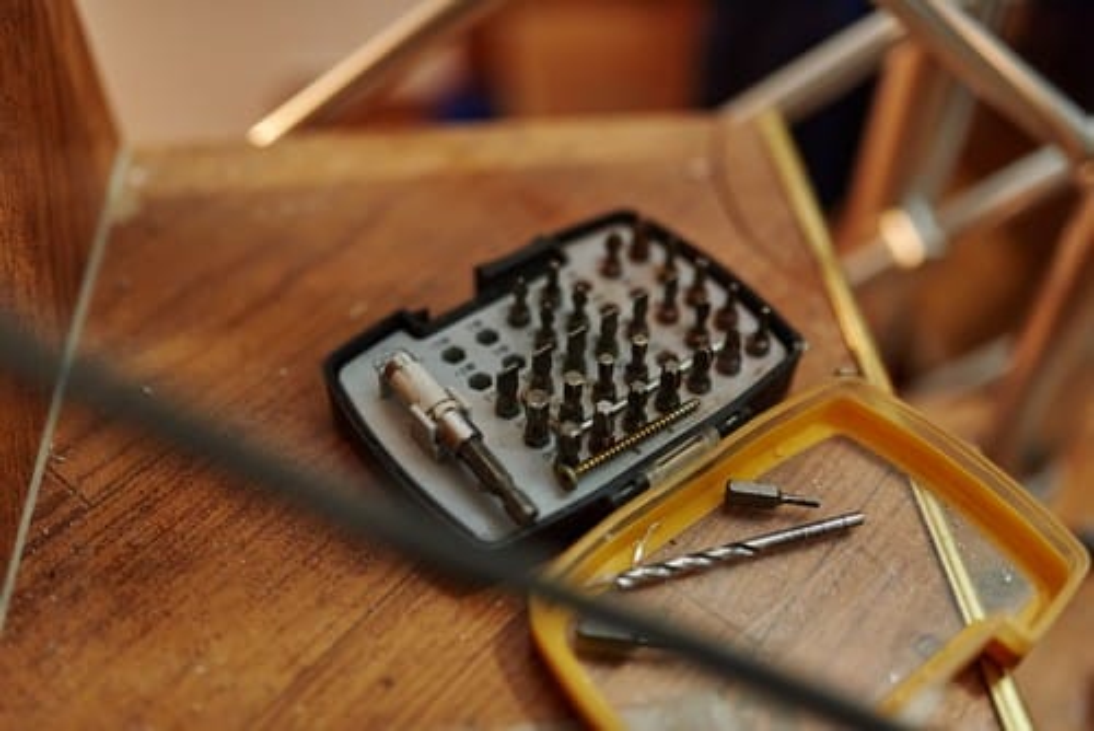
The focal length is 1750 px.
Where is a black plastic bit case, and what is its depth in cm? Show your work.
Location: (504, 346)
Opposite edges: (355, 443), (775, 311)
Size in pixels = √((775 − 355)² + (443 − 311)²) = 440 px
True size ≈ 10.5 cm
Distance = focal length × true size / size in pixels = 1750 × 10.5 / 440 = 41.8 cm
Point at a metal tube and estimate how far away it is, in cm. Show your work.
Location: (821, 71)
Opposite edges: (734, 117), (900, 27)
Size in pixels = √((900 − 734)² + (117 − 27)²) = 189 px
True size ≈ 6.3 cm
Distance = focal length × true size / size in pixels = 1750 × 6.3 / 189 = 58.3 cm
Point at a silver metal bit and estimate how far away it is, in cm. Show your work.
Location: (731, 552)
Opposite edges: (611, 583), (865, 517)
Size in pixels = √((865 − 611)² + (583 − 517)²) = 262 px
True size ≈ 5.8 cm
Distance = focal length × true size / size in pixels = 1750 × 5.8 / 262 = 38.7 cm
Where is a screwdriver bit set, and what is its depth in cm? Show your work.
Location: (565, 381)
Opposite edges: (355, 443), (784, 320)
Size in pixels = √((784 − 355)² + (443 − 320)²) = 446 px
True size ≈ 10.6 cm
Distance = focal length × true size / size in pixels = 1750 × 10.6 / 446 = 41.6 cm
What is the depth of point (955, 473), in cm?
40.5
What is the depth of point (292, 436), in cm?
42.3
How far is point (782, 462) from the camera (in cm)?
41.2
